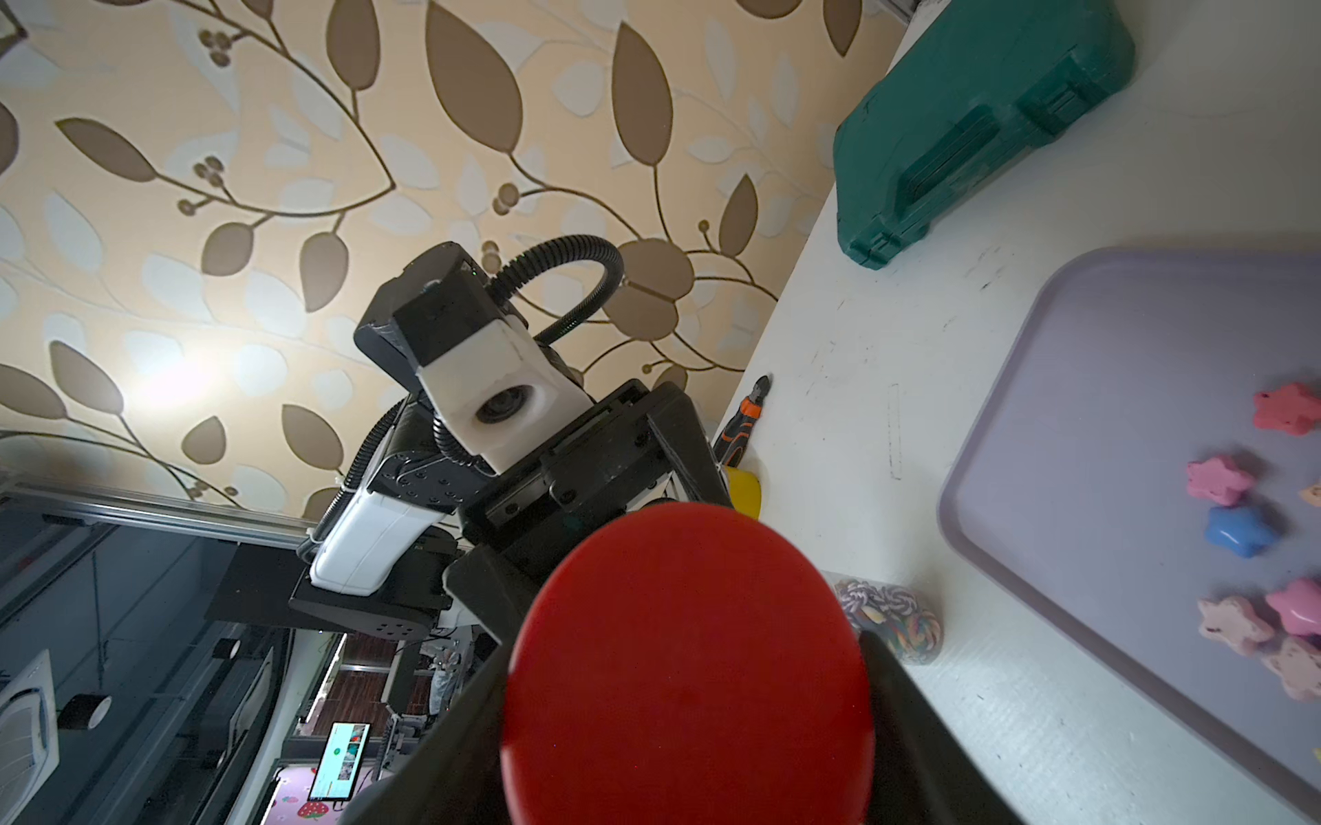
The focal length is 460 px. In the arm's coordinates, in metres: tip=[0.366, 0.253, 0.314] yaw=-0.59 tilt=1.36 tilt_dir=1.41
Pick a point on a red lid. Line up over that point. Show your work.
Red lid: pixel (686, 664)
Going straight down, the gripper lands at: (674, 667)
Offset right in the image ~ 0.011 m
Offset up in the image ~ -0.001 m
Image right, in the arm's axes = (cos(yaw), sin(yaw)) = (cos(-0.59), sin(-0.59)) = (0.831, -0.556)
Image up, in the arm's axes = (-sin(yaw), cos(yaw)) = (0.556, 0.831)
Move = offset right * image right + offset up * image up = 0.011 * (0.831, -0.556) + (-0.001) * (0.556, 0.831) = (0.009, -0.007) m
Target = tip + move = (0.366, 0.253) + (0.009, -0.007) = (0.375, 0.246) m
Length of the move = sqrt(0.009**2 + (-0.007)**2) = 0.011 m
Lined up before moving (within 0.02 m)? 0.011 < 0.02, so yes
